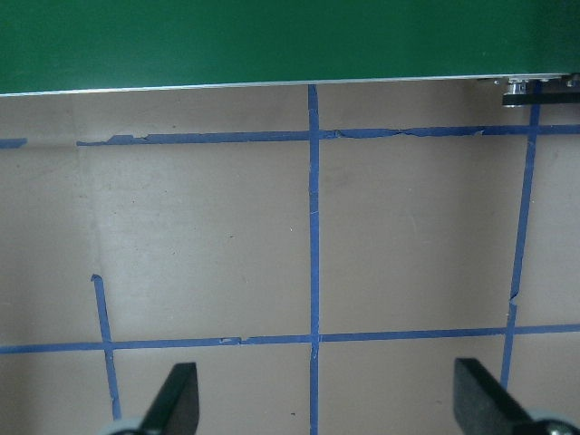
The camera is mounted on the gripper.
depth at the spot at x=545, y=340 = 52 cm
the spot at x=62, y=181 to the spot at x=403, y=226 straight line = 38 cm
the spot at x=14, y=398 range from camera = 51 cm
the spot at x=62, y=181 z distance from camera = 45 cm
